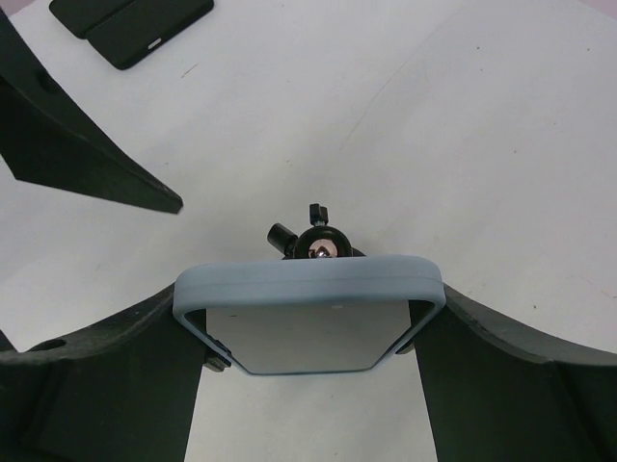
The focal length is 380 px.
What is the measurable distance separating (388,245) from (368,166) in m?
0.087

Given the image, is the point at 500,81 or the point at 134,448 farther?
the point at 500,81

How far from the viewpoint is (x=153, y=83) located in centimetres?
43.3

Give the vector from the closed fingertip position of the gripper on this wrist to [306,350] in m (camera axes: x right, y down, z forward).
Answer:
(-0.002, 0.032, 0.009)

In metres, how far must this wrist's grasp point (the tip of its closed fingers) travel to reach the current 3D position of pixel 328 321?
0.037

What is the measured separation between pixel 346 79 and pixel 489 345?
15.77 inches

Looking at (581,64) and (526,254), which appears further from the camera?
(581,64)

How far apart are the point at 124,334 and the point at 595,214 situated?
0.420m

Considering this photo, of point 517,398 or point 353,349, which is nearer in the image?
point 517,398

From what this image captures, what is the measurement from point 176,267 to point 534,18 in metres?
0.498

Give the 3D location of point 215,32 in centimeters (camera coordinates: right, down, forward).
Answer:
(-11.9, -24.7, 45.8)

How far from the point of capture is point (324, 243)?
0.178 metres

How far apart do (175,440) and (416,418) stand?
250mm

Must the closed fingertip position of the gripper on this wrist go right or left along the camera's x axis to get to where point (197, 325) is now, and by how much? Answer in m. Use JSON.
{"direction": "left", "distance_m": 0.034}

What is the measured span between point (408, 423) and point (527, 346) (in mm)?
267

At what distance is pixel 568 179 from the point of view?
0.373m

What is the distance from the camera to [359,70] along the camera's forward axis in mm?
429

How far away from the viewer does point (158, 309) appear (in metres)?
0.100

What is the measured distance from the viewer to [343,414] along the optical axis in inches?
12.08

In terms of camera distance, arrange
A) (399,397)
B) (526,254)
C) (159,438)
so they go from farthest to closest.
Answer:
(526,254)
(399,397)
(159,438)

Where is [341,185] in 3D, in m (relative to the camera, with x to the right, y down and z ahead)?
(0.029, -0.049, 0.380)

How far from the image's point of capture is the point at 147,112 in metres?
0.419

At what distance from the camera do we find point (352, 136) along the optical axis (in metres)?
0.400

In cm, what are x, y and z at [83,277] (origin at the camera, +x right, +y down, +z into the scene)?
(-21.8, 4.2, 35.5)

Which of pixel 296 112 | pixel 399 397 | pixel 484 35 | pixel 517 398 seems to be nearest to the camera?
pixel 517 398

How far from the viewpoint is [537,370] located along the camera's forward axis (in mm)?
61

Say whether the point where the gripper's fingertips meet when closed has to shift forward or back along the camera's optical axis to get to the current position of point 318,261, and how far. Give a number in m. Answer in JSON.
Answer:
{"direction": "back", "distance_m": 0.053}
